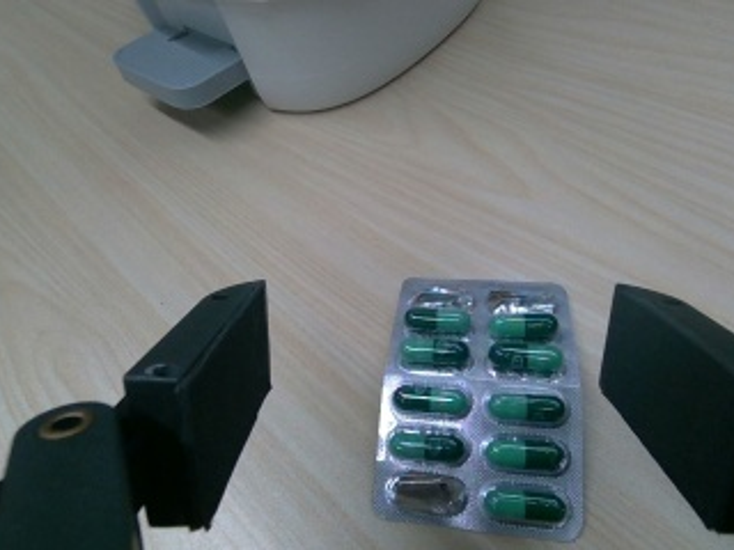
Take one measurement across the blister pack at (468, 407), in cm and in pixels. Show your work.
True size ~ 5.5 cm
Endpoints: (382, 404), (581, 412)
Apparent size = sqrt((581 - 382)**2 + (412 - 404)**2) = 199 px
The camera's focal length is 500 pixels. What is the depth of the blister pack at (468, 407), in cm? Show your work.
Depth = focal length * true size / apparent size = 500 * 5.5 / 199 = 13.8 cm
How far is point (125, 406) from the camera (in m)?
0.07
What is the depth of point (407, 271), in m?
0.18
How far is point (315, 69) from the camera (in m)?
0.22
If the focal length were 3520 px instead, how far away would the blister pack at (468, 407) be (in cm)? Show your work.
Depth = focal length * true size / apparent size = 3520 * 5.5 / 199 = 97.3 cm
